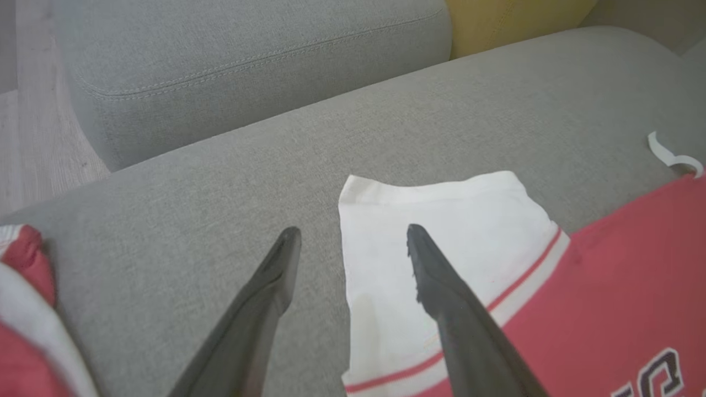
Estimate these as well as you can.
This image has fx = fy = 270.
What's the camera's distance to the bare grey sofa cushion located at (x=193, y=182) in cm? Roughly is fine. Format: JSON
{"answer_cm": 20}
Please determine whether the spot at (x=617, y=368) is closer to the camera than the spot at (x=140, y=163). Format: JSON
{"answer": true}
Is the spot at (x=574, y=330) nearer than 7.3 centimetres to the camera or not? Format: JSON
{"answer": false}
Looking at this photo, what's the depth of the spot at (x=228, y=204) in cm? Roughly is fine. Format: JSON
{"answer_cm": 19}
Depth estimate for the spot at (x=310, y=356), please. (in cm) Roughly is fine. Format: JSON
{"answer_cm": 14}
